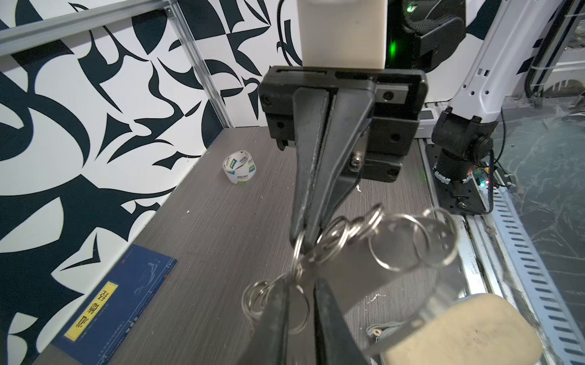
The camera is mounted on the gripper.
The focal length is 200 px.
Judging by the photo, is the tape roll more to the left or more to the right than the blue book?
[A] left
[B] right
B
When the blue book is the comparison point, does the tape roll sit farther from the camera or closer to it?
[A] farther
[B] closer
A
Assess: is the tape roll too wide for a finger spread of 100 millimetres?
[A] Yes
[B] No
B
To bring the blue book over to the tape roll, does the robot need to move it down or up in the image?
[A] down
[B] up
B
